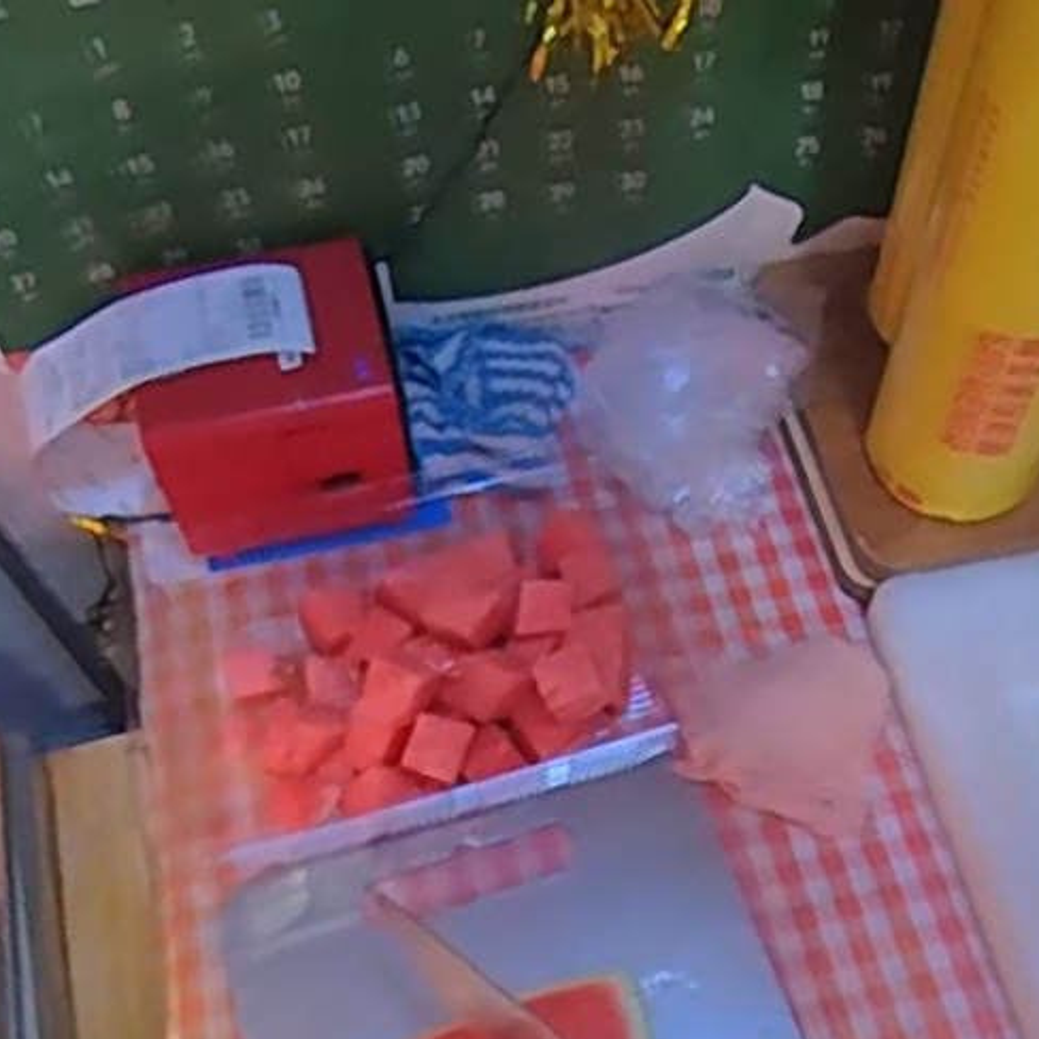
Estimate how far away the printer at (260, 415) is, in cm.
72.8
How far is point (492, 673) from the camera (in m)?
0.667
